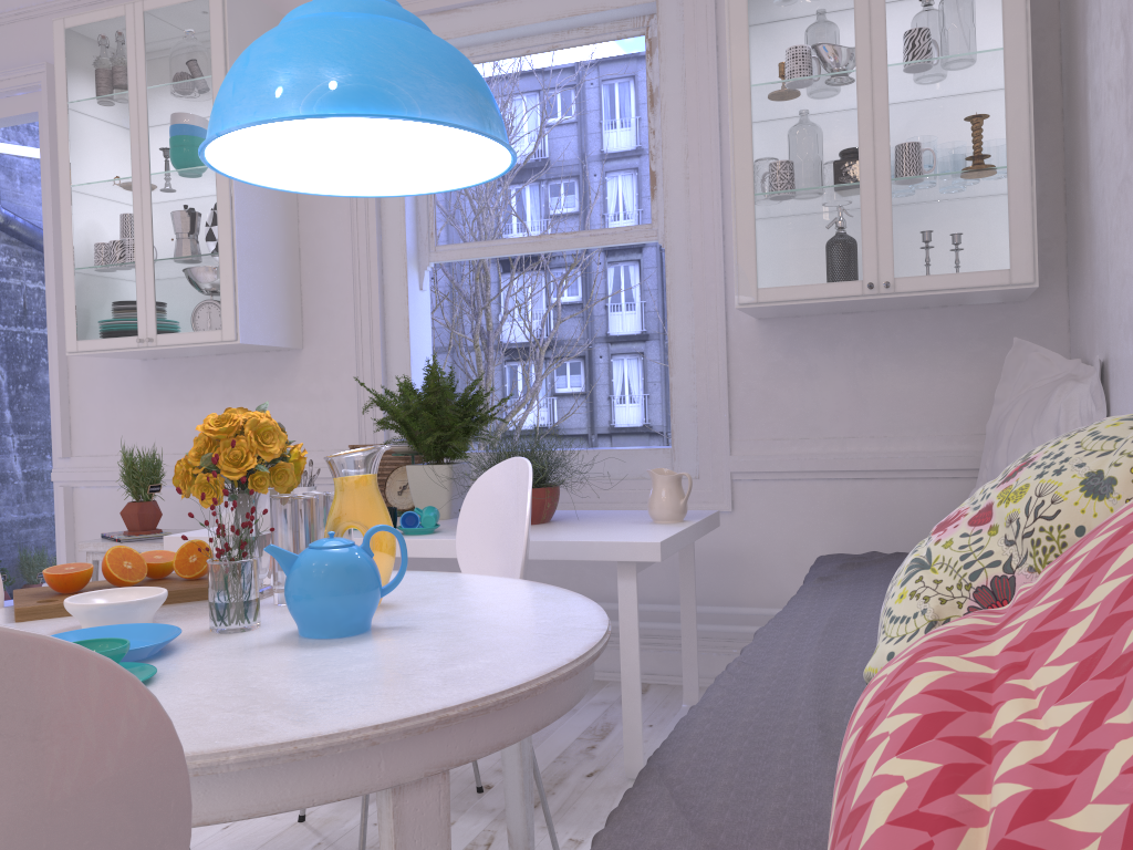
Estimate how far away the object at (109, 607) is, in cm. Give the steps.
Endpoints: (64, 607), (166, 599)
Real size ≈ 15.9 cm
Size in pixels = sqrt((166 - 64)^2 + (607 - 599)^2) = 102 px
Focal length ≈ 980 px
Depth = focal length * real size / size in pixels = 980 * 15.9 / 102 = 152.8 cm
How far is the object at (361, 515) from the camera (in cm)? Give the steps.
Endpoints: (369, 445), (382, 586)
Real size ≈ 23.3 cm
Size in pixels = sqrt((382 - 369)^2 + (586 - 445)^2) = 142 px
Depth = focal length * real size / size in pixels = 980 * 23.3 / 142 = 160.8 cm
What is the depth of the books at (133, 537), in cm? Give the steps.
Endpoints: (101, 538), (165, 533)
Real size ≈ 23.8 cm
Size in pixels = sqrt((165 - 101)^2 + (538 - 533)^2) = 64 px
Depth = focal length * real size / size in pixels = 980 * 23.8 / 64 = 364.4 cm
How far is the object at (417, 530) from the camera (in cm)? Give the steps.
Endpoints: (399, 530), (440, 526)
Real size ≈ 11.4 cm
Size in pixels = sqrt((440 - 399)^2 + (530 - 526)^2) = 41 px
Depth = focal length * real size / size in pixels = 980 * 11.4 / 41 = 272.5 cm
